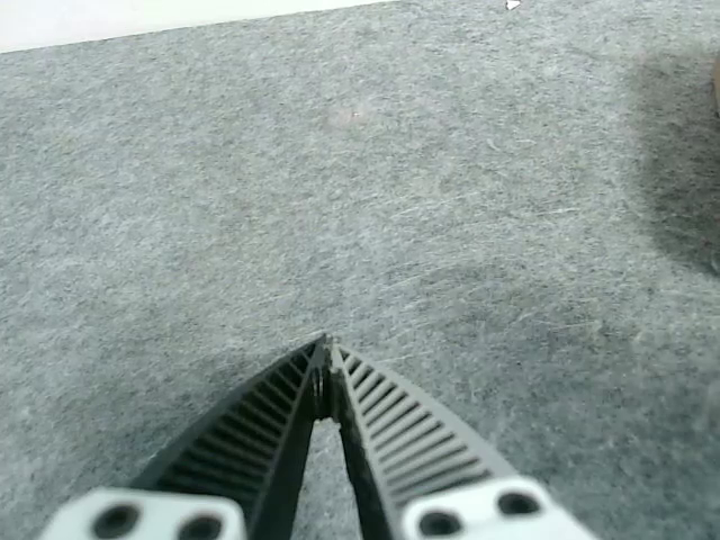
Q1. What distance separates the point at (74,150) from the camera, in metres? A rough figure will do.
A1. 0.33 m.

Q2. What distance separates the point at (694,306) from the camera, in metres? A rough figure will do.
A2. 0.20 m.

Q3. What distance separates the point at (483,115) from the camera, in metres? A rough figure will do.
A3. 0.29 m.

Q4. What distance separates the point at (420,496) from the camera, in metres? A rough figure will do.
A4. 0.08 m.

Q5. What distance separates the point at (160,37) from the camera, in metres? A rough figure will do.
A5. 0.41 m.

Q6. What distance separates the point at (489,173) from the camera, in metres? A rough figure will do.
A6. 0.26 m.

